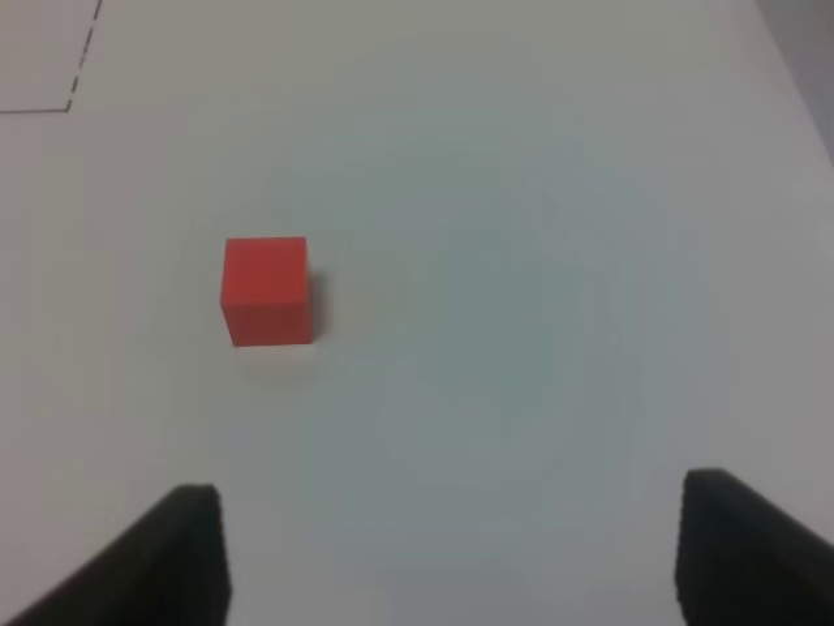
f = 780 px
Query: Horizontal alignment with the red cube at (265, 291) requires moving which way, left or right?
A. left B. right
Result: A
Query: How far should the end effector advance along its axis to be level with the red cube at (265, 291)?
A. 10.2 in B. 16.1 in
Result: A
